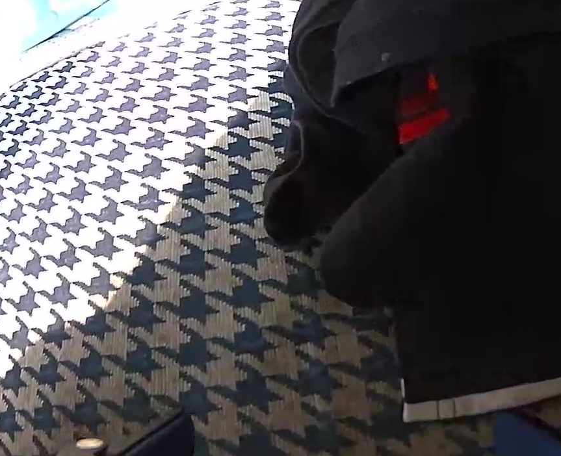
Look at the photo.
<question>Is distance camera to the spot at (x=334, y=34) smaller than 30 cm? Answer in JSON.</question>
<answer>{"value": true}</answer>
<question>Is the spot at (x=78, y=25) nearer the camera than the spot at (x=295, y=443), or is it the reverse? Answer in JSON.</question>
<answer>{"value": "spot at (x=295, y=443)"}</answer>
<question>How long would a straight line from the spot at (x=489, y=72) to the spot at (x=479, y=76) be? (Unit: cm) Answer in JSON.</question>
<answer>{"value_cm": 0.4}</answer>
